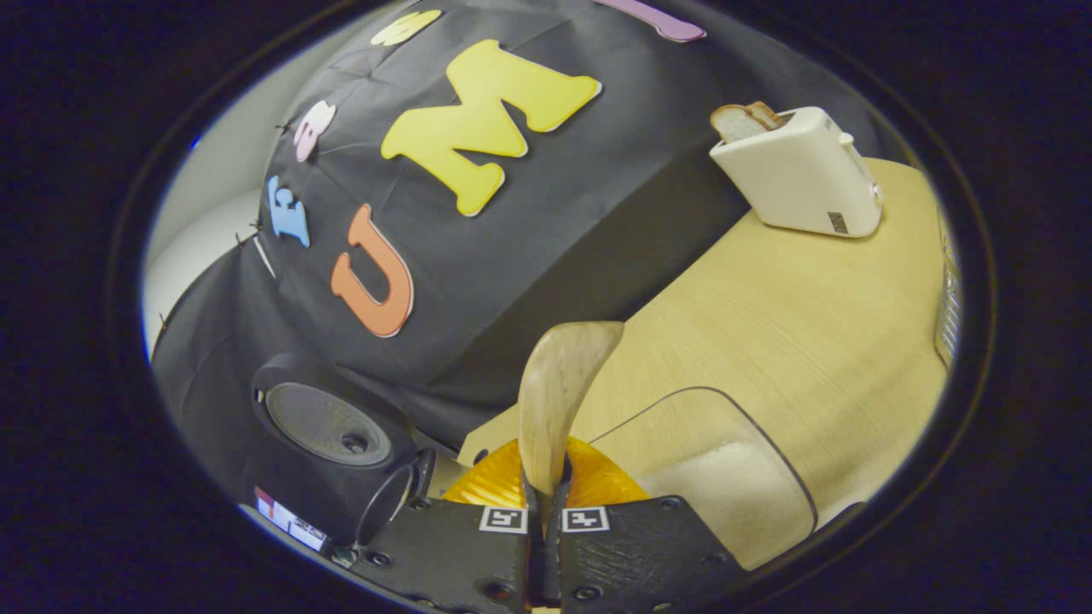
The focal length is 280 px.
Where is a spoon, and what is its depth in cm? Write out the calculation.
Pixel: (559, 384)
Edges: (520, 381), (579, 407)
Size in pixels = sqrt((579 - 520)^2 + (407 - 381)^2) = 64 px
Real size: about 2.2 cm
Depth = focal length * real size / size in pixels = 280 * 2.2 / 64 = 9.6 cm
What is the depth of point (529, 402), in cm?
9.1
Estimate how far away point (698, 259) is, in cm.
45.4
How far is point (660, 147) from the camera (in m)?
0.352
